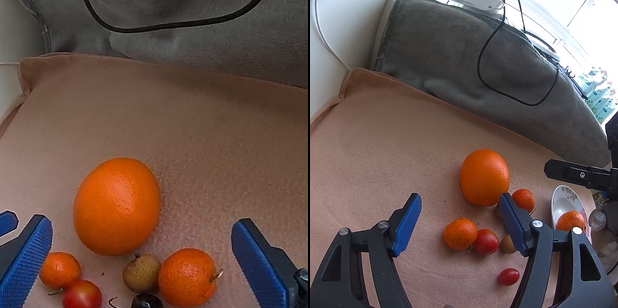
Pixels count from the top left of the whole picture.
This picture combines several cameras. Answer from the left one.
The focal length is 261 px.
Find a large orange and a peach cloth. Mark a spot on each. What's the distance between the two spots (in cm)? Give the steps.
Large orange: at (117, 207), depth ~ 16.7 cm
Peach cloth: at (285, 158), depth ~ 17.7 cm
Gap across the image ~ 13.0 cm
Depth gap = 17.7 - 16.7 = 1.0 cm
Distance = sqrt(gap across the image**2 + depth gap**2) = sqrt(13.0**2 + 1.0**2) = 13.0 cm
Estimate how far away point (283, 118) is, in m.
0.19
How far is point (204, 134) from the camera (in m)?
0.22
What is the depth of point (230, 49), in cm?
17.8
